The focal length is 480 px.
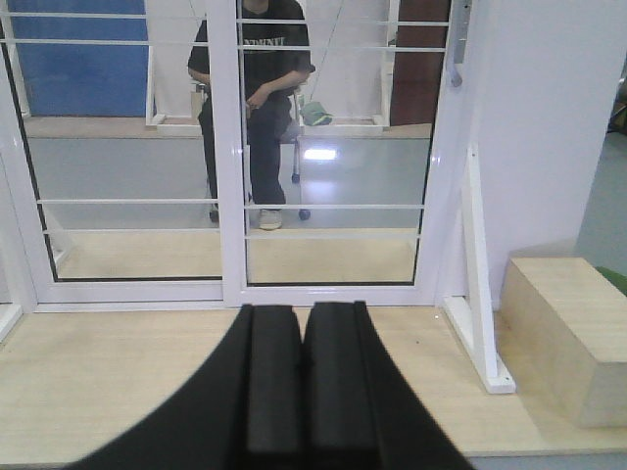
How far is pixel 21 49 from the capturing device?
132.3 centimetres

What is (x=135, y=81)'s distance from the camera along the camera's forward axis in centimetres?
136.3

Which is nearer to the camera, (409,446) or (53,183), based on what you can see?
(409,446)

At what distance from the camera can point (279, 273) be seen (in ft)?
5.270

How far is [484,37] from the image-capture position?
1.318 meters

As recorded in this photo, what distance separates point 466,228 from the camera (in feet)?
4.713

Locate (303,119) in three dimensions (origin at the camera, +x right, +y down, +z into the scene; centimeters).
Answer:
(0.2, -26.6, 138.3)

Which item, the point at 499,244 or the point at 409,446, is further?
the point at 499,244

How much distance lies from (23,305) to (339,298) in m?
1.028

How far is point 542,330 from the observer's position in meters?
1.366

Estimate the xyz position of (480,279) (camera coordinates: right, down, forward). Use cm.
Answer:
(49.5, 18.6, 135.3)

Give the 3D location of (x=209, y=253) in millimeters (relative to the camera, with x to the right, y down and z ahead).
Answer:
(-308, 133, 1594)

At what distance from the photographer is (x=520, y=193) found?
59.29 inches

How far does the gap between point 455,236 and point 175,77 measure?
0.975 m

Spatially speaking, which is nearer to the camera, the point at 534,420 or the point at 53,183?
the point at 534,420

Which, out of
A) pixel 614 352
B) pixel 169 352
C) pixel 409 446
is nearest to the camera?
pixel 409 446

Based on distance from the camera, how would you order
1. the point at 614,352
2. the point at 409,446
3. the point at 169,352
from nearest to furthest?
the point at 409,446, the point at 614,352, the point at 169,352

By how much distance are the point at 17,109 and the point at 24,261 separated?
1.604 feet

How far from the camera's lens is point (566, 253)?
159.1 cm

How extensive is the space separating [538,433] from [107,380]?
1107 mm

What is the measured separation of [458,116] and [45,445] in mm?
1347

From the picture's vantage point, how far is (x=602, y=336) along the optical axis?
3.955ft

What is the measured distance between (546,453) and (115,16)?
1519 millimetres
